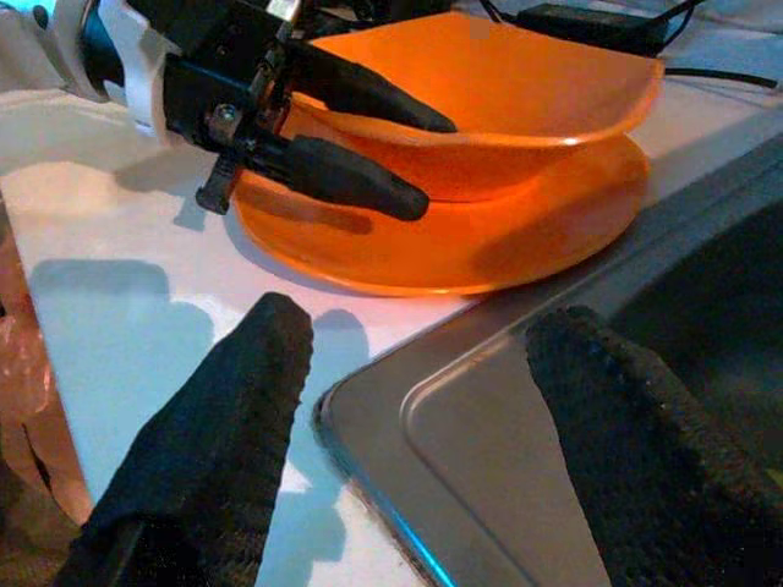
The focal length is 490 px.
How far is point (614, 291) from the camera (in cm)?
22.6
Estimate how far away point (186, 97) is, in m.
0.179
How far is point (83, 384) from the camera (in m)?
0.185
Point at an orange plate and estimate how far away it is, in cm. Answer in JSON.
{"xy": [567, 213], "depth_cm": 25.8}
